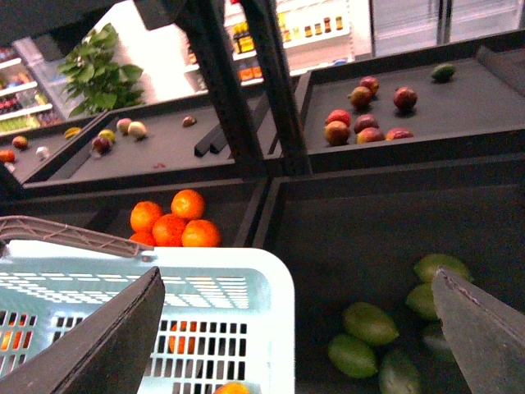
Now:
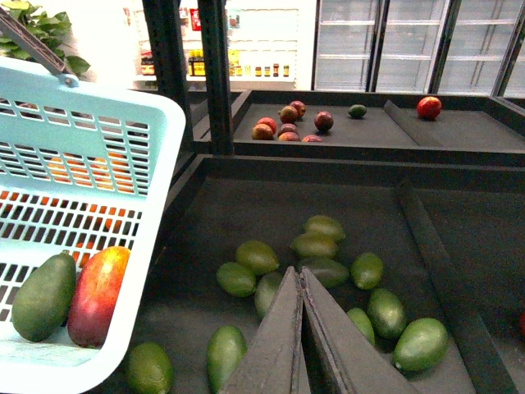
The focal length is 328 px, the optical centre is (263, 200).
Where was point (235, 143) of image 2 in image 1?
[310, 155]
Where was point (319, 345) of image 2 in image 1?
on the gripper
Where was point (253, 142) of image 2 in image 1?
[329, 150]
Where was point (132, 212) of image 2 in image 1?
[234, 325]
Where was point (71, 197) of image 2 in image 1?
[169, 313]
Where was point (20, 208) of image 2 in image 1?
hidden
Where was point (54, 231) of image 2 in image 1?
[161, 352]
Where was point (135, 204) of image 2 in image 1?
[235, 314]
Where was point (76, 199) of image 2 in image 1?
[174, 316]
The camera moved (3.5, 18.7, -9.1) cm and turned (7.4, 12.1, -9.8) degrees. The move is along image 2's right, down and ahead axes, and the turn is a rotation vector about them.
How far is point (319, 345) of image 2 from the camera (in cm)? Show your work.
Match in image 1: it moves with the camera, so can't triangulate
Depth by eye ≈ 7.2 cm
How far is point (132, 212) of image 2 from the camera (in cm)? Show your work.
Match in image 1: (234, 325)
Lens distortion: small
Corrected for the turn = (234, 325) rotated by (-7.4, -12.1, 9.8) degrees = (130, 370)
Parallax in y = 370 - 212 = 158 px
Pixels from centre = 370 - 200 = 170 px
Depth = (focal length × move down - pixels from centre × move ahead) / parallax = (328 × 18.7 - 170 × (-9.1)) / 158 = (6133.6 - (-1547)) / 158 = 7680.6 / 158 = 48.6 cm
